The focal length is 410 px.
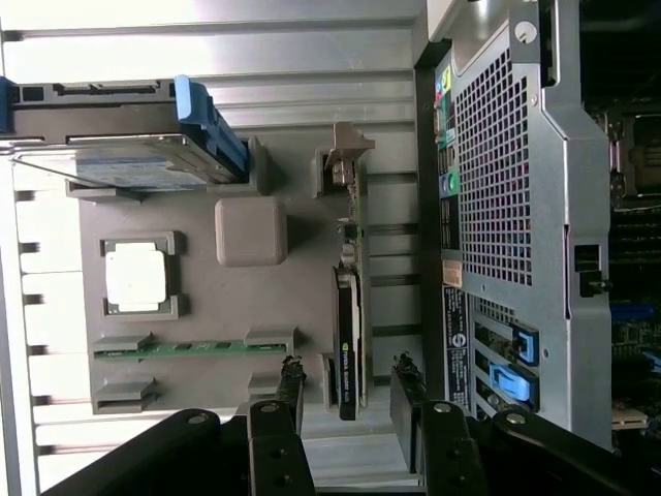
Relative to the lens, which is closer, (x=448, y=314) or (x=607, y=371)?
(x=607, y=371)

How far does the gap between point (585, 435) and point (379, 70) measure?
0.271 metres

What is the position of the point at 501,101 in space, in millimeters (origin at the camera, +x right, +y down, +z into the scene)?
(86, -75, 202)

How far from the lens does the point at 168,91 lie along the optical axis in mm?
158

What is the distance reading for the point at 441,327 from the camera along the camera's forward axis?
1.008 ft

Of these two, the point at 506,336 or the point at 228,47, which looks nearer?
the point at 506,336

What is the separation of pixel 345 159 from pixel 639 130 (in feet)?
0.774

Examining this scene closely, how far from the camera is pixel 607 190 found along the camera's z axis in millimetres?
150

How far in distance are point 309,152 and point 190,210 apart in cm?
10.0

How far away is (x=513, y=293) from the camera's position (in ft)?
0.637

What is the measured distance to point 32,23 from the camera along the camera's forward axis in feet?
1.005

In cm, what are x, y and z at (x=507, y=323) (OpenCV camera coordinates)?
(9.0, 3.6, 20.5)

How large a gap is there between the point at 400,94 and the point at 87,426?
36.0 cm

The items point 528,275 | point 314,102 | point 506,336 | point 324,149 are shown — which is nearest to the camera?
point 528,275

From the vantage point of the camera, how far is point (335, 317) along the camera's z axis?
24.7cm

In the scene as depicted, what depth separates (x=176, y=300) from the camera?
29.8cm

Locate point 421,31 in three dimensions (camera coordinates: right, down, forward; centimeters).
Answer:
(6.4, -15.4, 28.1)

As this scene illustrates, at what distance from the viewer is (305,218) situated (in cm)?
31.3

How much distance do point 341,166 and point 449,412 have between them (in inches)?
6.49

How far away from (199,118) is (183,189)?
0.153 meters

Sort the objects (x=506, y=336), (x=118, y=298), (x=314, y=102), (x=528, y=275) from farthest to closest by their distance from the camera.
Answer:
1. (x=314, y=102)
2. (x=118, y=298)
3. (x=506, y=336)
4. (x=528, y=275)

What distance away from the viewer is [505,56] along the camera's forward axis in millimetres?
190

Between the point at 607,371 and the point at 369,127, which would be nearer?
the point at 607,371
